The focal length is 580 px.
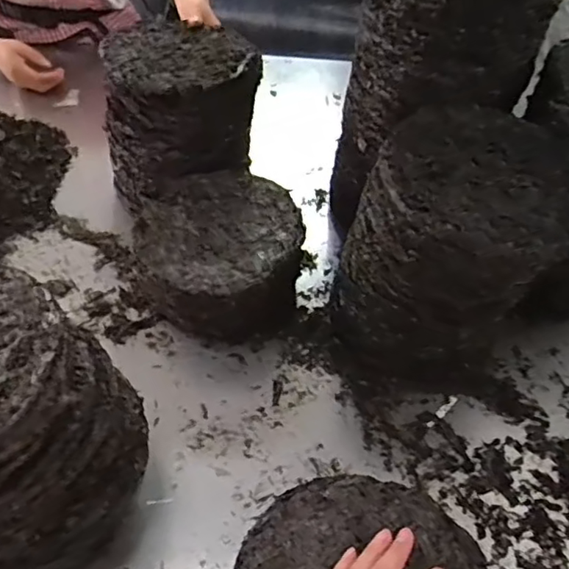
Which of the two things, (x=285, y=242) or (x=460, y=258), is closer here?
(x=460, y=258)

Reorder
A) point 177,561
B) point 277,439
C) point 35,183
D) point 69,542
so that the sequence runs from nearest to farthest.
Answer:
point 69,542 < point 177,561 < point 277,439 < point 35,183

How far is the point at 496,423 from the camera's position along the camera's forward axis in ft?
2.172

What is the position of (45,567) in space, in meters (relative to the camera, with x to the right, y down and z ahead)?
(-0.200, 0.236, 0.495)

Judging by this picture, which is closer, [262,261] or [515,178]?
[515,178]

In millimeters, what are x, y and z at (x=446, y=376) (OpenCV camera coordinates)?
(190, 108, 690)

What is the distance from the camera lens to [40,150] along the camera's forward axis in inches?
37.05

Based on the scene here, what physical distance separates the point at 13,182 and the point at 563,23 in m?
1.095

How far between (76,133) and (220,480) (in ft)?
2.219

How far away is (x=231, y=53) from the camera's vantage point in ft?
2.428

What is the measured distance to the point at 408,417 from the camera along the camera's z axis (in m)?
0.673

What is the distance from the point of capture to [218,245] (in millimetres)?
692

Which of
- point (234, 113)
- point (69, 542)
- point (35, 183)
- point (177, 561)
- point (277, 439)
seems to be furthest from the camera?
point (35, 183)

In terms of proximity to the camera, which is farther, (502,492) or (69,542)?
(502,492)

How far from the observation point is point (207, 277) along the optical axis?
65.9 centimetres

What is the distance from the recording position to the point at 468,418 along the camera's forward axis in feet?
2.181

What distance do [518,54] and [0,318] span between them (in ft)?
1.793

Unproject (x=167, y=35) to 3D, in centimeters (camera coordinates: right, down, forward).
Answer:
(-16.0, -33.9, 78.5)

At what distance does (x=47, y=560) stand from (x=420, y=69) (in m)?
0.571

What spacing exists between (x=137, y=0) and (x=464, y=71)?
0.995 m

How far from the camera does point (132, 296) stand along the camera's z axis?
0.775m

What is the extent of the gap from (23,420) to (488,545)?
1.463 feet

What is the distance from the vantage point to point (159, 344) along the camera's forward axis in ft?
2.392
